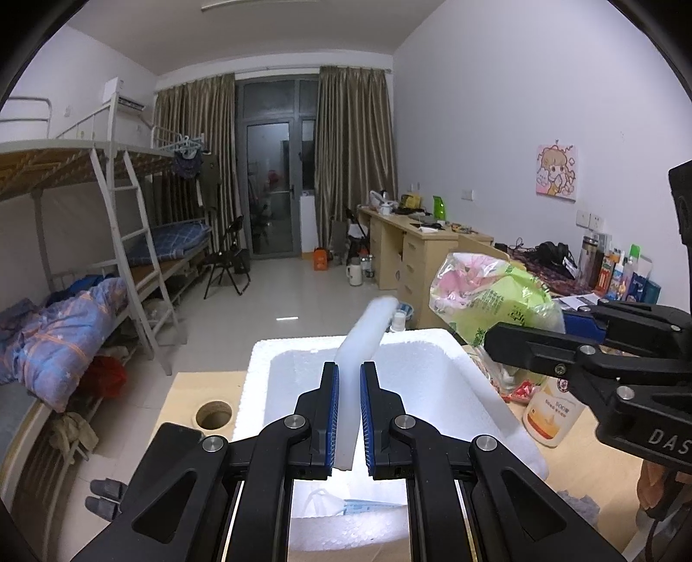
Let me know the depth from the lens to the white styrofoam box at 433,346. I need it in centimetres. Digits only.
22.1
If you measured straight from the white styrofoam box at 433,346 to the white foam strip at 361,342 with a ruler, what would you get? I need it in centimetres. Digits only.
10.5
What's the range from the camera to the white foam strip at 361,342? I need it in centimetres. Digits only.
14.1
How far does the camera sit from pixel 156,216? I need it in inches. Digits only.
111.5
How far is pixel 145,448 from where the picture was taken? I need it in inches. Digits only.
33.5
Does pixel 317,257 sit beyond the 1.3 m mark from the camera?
yes
